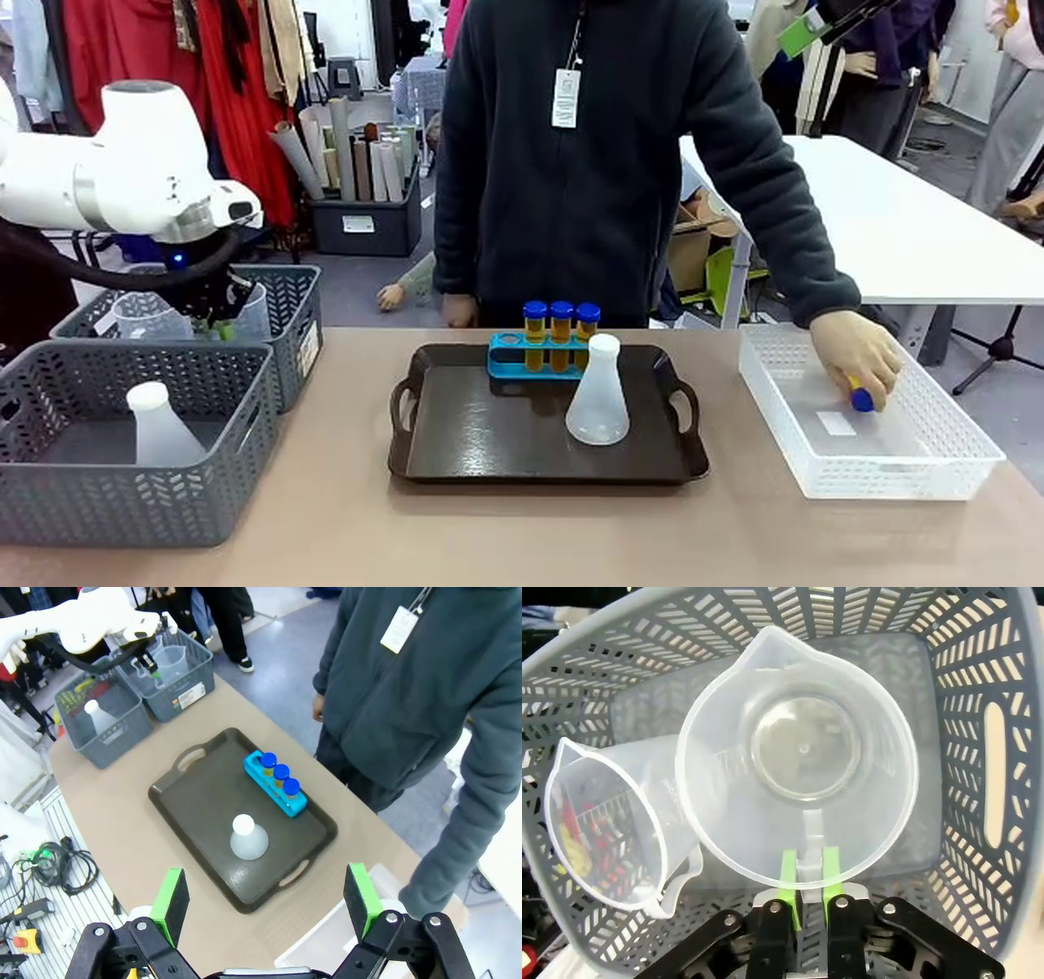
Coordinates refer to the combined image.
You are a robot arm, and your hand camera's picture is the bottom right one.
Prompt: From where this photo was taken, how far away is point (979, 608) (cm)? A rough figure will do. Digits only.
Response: 10

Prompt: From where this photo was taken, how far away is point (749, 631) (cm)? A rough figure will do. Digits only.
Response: 16

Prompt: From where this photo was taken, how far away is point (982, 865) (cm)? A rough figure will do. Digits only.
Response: 16

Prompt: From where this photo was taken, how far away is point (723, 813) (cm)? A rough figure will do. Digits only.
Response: 14

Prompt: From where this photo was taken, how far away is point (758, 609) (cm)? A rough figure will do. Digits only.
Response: 13

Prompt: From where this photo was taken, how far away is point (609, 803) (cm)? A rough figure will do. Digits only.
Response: 20

